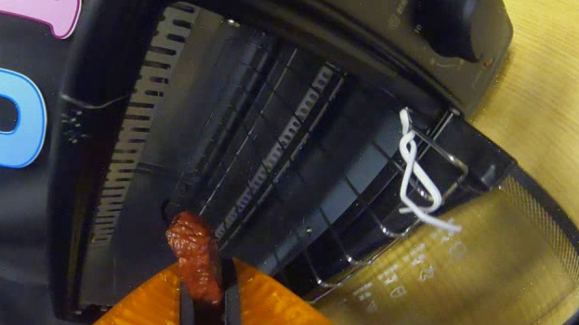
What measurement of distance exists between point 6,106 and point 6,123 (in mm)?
56

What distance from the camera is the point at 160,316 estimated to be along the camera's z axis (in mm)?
85

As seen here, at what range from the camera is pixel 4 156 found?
0.525 metres

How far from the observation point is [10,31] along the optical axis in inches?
15.16

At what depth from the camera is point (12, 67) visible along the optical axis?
0.432 m

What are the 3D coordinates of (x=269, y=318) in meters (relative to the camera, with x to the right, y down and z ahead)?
(-0.003, 0.062, 0.093)

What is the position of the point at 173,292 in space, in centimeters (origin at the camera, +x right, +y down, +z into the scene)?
(-4.2, 6.0, 10.4)

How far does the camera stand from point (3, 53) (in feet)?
1.320

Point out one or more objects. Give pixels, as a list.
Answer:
- toaster oven (251, 71)
- table (567, 71)

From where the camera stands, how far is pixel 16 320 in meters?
0.557

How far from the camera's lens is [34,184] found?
0.598 metres

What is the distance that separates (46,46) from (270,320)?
706 millimetres

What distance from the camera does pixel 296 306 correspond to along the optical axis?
0.334 ft
